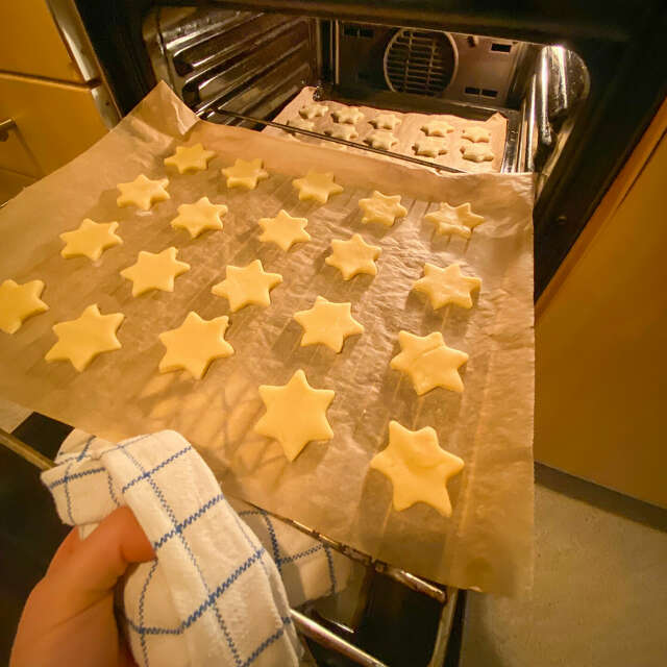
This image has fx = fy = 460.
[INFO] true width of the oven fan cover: 15.5 centimetres
